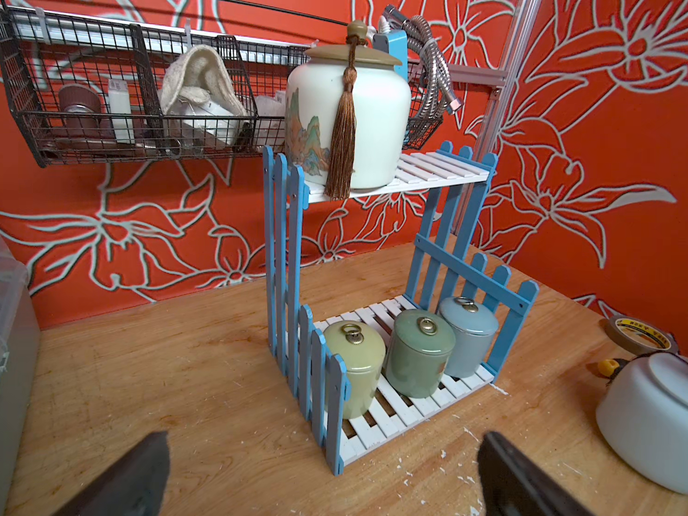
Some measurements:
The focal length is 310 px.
State the distance between the gripper fingertips and the green canister at (421, 346). I need it in centimeters. Round it. Use a full sentence. The green canister at (421, 346) is located 32 centimetres from the end effector's fingertips.
Distance and direction, both horizontal and vertical, from the gripper's aim to the white canister at (381, 91)? I need it in centimeters. Round it. Use a full sentence. Depth aside, aligning with the white canister at (381, 91) needs a move of 5 centimetres to the right and 9 centimetres up.
Looking down from my wrist, is the blue-grey canister at (474, 323) off to my left? (Y/N) N
Along the line the hand is pointing, how far ahead of the fingertips does the white canister at (381, 91) lie? I need it in centimeters. Round it. Use a full sentence. The fingertips would draw level with the white canister at (381, 91) after a forward move of 25 centimetres.
From the tips of the fingers, how far forward along the approach axis is the blue-grey canister at (474, 323)? I need it in centimeters. Round it. Use a full sentence. The approach depth from the fingertips to the blue-grey canister at (474, 323) is about 28 centimetres.
